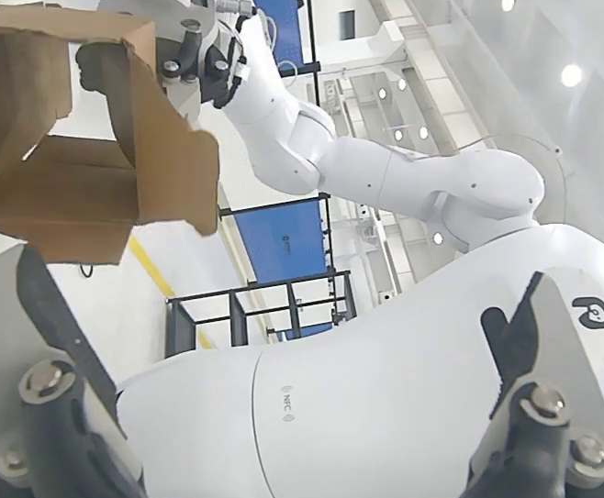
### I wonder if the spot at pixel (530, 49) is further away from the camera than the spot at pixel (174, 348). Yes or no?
yes

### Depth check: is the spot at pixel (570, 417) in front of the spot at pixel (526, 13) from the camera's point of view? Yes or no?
yes

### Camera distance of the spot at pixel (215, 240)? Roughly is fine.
4.0 meters

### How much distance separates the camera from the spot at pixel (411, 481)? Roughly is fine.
0.4 meters

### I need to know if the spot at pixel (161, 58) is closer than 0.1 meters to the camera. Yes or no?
no

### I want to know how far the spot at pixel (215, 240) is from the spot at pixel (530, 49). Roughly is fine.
4.4 meters

